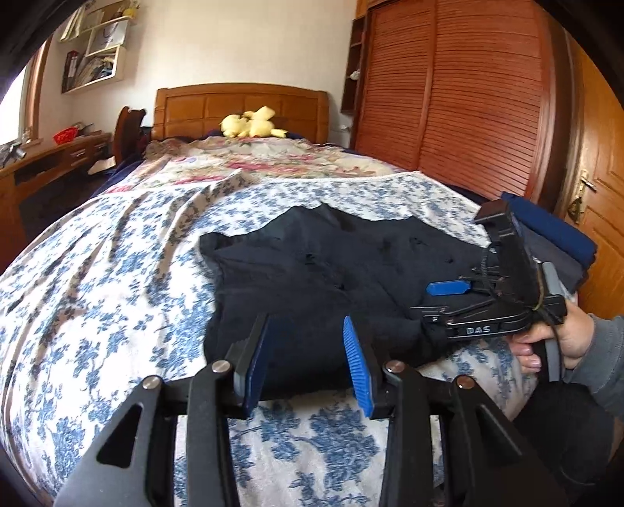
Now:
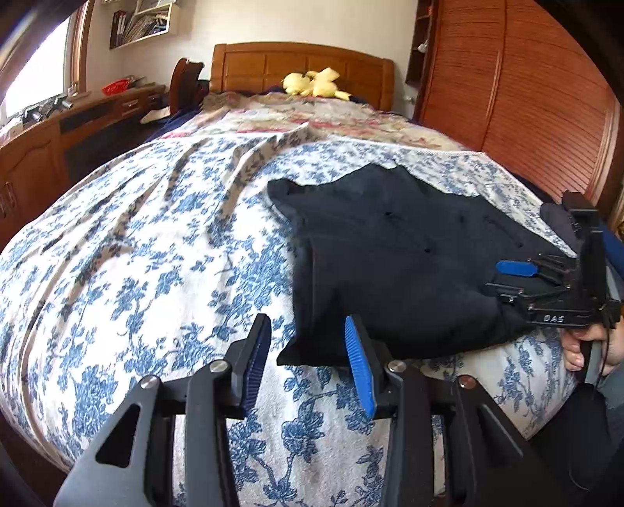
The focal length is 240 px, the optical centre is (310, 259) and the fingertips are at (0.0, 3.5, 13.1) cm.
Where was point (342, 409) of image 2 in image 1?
[267, 441]
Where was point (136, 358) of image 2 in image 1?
[97, 409]
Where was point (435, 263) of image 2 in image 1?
[349, 298]
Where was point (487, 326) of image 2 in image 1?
[408, 349]
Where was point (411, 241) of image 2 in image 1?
[326, 280]
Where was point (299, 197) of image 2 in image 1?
[226, 250]
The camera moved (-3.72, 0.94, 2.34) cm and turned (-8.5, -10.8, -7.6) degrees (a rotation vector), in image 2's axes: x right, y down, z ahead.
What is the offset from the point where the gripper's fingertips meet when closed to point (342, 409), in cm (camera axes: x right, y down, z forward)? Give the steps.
Same point in image 1: (267, 441)
Lens distortion: too large to triangulate
Estimated depth ≈ 12.3 cm
Right of the camera ≈ 1.9 cm
Down from the camera ≈ 9.0 cm
Offset = (right, down, depth) − fingertips = (1.9, 9.0, 12.3) − (0.0, 3.5, 13.1) = (1.9, 5.5, -0.8) cm
Would the fingertips close on that exact spot? no
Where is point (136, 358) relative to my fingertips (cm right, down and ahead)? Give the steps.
Same point in image 1: (97, 409)
Lens distortion: too large to triangulate
Estimated depth ≈ 12.5 cm
Right of the camera ≈ -12.2 cm
Down from the camera ≈ 7.0 cm
Offset = (right, down, depth) − fingertips = (-12.2, 7.0, 12.5) − (0.0, 3.5, 13.1) = (-12.2, 3.5, -0.6) cm
Would the fingertips close on that exact spot? no
